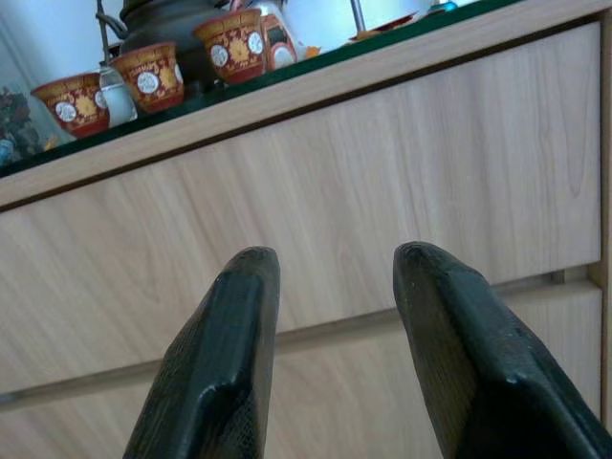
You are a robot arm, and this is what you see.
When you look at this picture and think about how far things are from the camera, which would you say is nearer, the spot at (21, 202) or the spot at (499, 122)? spot at (499, 122)
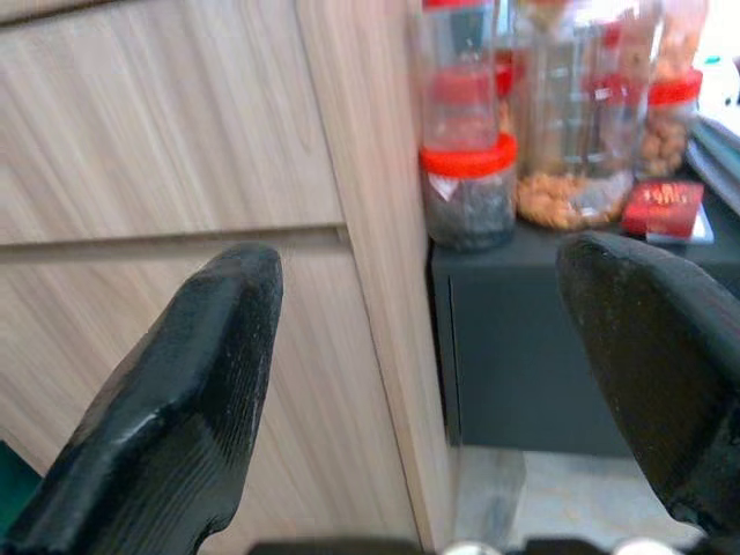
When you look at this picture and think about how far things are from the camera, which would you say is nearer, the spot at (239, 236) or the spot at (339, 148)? spot at (339, 148)
